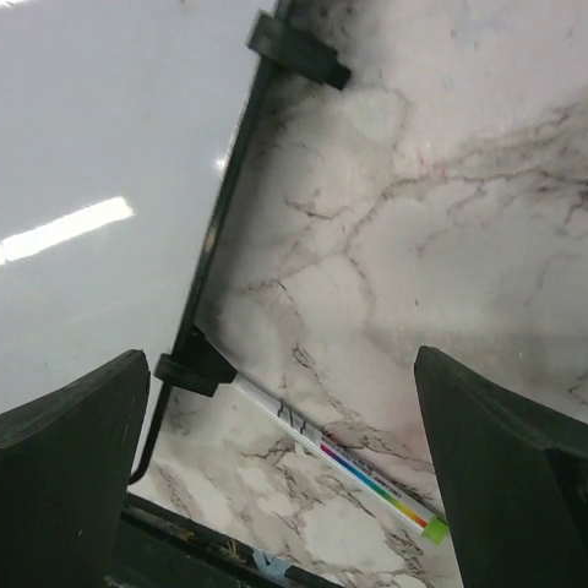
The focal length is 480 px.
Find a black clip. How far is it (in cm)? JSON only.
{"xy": [277, 42], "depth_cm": 17.1}
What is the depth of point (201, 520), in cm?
31.1
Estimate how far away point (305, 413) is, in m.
0.24
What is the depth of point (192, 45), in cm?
18.0
